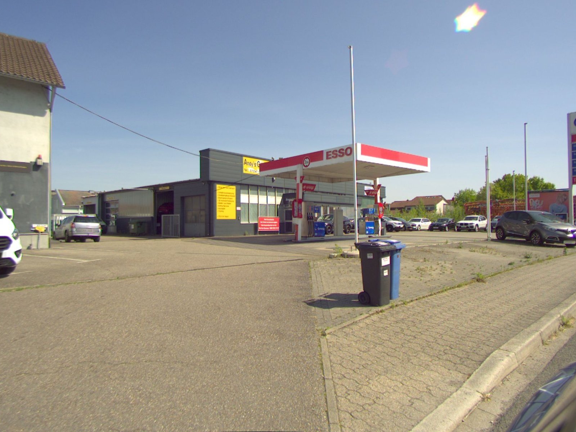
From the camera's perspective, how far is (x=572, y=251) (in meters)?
14.0

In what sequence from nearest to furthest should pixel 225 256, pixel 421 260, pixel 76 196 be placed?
pixel 421 260
pixel 225 256
pixel 76 196

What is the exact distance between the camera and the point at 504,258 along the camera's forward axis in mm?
11251

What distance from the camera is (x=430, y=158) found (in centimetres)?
2234

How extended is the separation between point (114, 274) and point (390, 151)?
50.7 ft

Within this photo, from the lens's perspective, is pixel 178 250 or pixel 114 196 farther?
pixel 114 196

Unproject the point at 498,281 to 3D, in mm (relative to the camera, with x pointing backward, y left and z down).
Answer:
(-7691, -4308, 1289)

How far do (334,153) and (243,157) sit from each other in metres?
10.6

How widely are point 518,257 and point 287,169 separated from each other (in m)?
12.8

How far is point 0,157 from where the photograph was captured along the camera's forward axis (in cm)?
1294

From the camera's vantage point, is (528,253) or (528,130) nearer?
(528,253)

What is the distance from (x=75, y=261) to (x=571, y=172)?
2620 cm

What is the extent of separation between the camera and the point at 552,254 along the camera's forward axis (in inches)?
499

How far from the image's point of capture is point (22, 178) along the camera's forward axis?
528 inches

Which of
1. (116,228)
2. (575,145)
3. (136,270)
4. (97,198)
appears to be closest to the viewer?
(136,270)

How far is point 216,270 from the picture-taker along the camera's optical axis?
345 inches

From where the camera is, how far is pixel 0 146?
12940mm

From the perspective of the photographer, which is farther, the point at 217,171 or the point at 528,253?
the point at 217,171

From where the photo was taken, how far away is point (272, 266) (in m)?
9.51

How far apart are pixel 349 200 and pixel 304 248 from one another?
2124cm

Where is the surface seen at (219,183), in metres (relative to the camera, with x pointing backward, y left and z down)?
(-25.65, 4.98, -2.25)

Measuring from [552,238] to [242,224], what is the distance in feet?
60.8

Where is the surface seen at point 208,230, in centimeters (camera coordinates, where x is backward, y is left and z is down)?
(-2544, 575, 104)
